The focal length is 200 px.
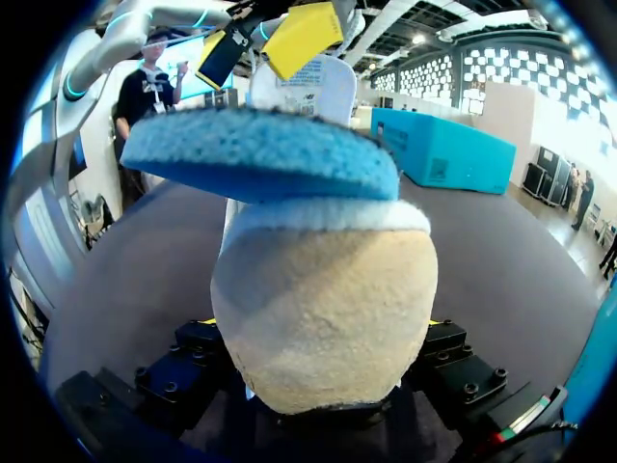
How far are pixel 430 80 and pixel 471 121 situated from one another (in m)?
1.797

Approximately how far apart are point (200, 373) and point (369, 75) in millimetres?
7662

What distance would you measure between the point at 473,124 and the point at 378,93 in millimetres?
3154

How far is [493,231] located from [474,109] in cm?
670.2

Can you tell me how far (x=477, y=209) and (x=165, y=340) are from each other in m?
0.469

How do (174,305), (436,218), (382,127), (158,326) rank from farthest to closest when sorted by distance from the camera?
(382,127) → (436,218) → (174,305) → (158,326)

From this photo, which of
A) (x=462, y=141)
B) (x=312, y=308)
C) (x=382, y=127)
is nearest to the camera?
(x=312, y=308)

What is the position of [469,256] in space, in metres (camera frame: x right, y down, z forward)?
(0.176, 0.023, 0.195)

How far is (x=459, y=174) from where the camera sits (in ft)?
1.101

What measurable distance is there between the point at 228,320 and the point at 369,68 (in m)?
7.789

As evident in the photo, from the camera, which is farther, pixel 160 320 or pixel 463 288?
pixel 463 288

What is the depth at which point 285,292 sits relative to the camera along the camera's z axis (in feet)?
0.147

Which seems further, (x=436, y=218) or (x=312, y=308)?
(x=436, y=218)

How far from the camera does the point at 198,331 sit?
0.064 meters

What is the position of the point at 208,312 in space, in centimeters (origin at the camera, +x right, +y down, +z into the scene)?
(-9.4, 6.2, 14.1)

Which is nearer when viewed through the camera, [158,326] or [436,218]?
[158,326]

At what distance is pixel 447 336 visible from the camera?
6.1cm

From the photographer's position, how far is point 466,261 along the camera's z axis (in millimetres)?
187

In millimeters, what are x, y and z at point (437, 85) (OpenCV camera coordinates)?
(3543, -4671, 4176)

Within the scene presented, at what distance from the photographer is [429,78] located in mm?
4207

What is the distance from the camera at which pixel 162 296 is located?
147mm

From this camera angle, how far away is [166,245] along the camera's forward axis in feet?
0.686

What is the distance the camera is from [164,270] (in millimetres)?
174
